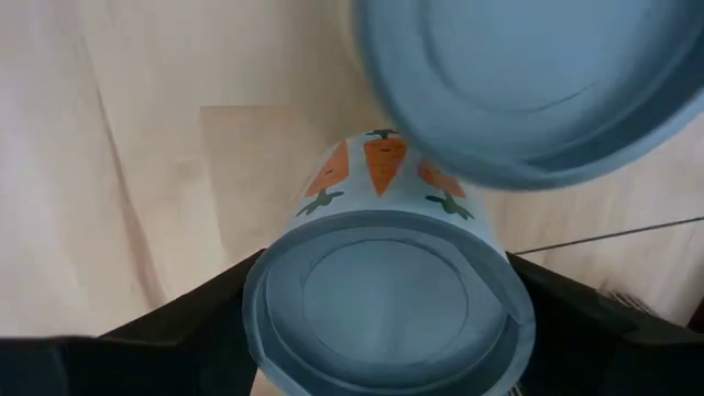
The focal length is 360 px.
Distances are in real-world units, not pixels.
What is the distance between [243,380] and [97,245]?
0.180 metres

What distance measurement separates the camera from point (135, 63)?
16.9cm

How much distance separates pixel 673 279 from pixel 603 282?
0.055 meters

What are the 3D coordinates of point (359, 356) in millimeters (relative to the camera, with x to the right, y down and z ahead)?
(2, 37, 84)

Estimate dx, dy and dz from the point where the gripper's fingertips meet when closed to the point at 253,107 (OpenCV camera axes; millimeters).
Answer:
(-59, -66, 74)

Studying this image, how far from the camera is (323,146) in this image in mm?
194

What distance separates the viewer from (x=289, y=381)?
0.079 metres

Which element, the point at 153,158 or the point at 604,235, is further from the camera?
the point at 604,235

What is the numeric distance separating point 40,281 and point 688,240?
0.427 m

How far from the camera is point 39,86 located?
0.170m

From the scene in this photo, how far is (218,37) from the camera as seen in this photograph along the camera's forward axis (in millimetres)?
168

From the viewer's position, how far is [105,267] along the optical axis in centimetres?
21.8

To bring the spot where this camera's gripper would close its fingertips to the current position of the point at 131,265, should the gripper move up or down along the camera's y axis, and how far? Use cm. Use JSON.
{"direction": "down", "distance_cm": 2.2}

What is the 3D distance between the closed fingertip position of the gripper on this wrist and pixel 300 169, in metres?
0.104

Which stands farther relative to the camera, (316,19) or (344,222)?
(316,19)

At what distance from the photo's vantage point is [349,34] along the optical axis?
0.171m

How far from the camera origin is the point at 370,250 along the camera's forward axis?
0.241ft

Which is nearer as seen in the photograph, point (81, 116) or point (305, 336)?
point (305, 336)

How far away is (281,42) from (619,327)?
0.167 meters

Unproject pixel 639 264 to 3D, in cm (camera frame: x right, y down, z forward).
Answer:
(20.7, 4.5, 25.2)

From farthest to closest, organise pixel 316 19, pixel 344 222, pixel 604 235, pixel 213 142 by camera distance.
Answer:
pixel 604 235
pixel 213 142
pixel 316 19
pixel 344 222

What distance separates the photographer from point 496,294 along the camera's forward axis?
7.4cm

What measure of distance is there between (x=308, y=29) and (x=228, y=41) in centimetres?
3.8

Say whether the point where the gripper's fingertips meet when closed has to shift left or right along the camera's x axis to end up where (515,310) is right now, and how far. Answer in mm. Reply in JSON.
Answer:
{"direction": "right", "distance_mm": 24}

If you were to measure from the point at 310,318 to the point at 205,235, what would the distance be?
6.04 inches

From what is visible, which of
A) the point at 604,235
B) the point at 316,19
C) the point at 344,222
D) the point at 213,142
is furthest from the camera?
the point at 604,235

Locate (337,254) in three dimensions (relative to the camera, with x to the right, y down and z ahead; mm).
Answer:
(-2, 11, 74)
